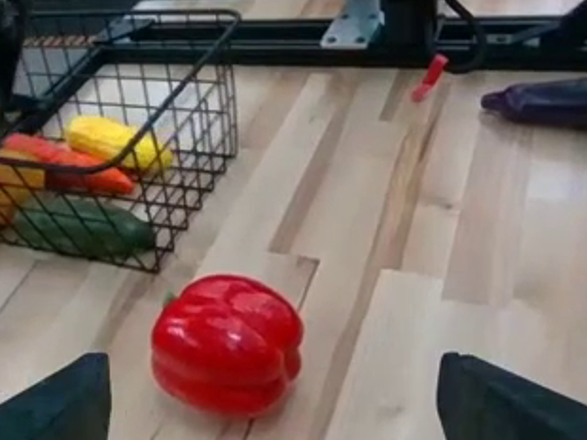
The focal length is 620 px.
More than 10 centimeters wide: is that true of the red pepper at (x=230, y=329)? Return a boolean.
false
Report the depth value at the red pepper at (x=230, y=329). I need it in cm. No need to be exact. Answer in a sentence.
In camera coordinates, the red pepper at (x=230, y=329) has a depth of 33 centimeters.
